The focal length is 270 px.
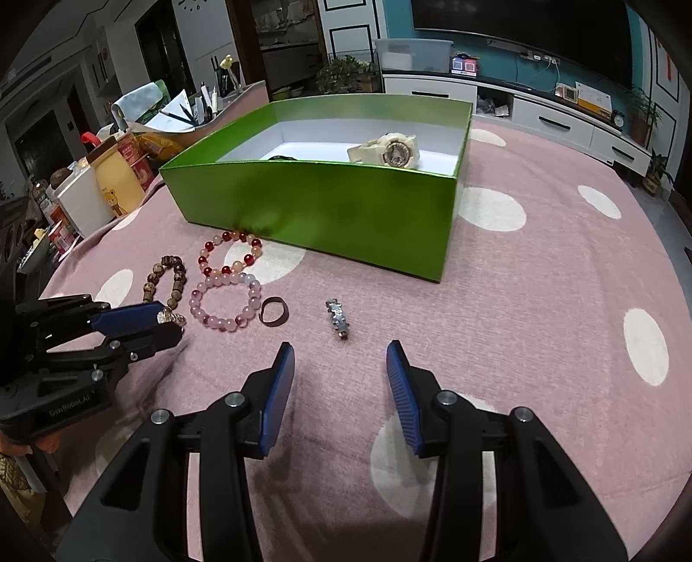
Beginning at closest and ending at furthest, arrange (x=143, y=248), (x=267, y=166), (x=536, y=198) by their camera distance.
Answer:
1. (x=267, y=166)
2. (x=536, y=198)
3. (x=143, y=248)

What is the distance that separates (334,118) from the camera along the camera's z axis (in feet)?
0.994

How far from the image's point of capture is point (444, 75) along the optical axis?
46.01 inches

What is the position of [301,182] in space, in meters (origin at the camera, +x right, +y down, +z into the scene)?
(-0.024, -0.058, 0.149)

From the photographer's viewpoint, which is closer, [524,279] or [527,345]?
[527,345]

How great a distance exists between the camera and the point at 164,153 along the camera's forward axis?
384 mm

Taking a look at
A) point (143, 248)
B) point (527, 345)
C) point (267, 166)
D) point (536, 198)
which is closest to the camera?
point (527, 345)

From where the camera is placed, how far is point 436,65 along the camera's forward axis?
1.163 metres

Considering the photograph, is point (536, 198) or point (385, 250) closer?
point (385, 250)

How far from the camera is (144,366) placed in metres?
0.149

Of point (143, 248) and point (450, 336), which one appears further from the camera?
point (143, 248)

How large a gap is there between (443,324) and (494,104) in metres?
1.835

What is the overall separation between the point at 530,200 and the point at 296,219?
22.6 centimetres

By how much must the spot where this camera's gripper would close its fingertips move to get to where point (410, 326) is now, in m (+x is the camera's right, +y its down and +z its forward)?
(0.038, -0.010, 0.019)

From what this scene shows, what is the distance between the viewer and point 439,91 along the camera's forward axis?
4.153 feet

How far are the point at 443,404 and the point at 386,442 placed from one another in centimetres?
5.3

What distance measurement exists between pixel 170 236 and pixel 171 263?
6.4cm

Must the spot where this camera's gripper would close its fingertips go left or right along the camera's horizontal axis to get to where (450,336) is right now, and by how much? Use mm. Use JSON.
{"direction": "right", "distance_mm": 59}

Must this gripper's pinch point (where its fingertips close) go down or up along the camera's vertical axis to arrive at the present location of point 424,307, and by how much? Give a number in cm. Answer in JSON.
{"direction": "up", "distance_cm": 2.0}

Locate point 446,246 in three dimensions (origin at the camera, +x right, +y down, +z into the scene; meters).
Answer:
(0.058, -0.019, 0.139)

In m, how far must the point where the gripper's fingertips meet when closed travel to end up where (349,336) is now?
0.021

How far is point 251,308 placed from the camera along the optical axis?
0.543 ft

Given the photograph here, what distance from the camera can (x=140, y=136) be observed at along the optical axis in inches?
13.42

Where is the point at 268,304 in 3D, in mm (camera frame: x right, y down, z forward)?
(-49, 16, 173)

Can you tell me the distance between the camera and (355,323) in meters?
0.155

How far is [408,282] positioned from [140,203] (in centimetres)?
44.6

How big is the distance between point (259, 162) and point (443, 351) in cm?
15.6
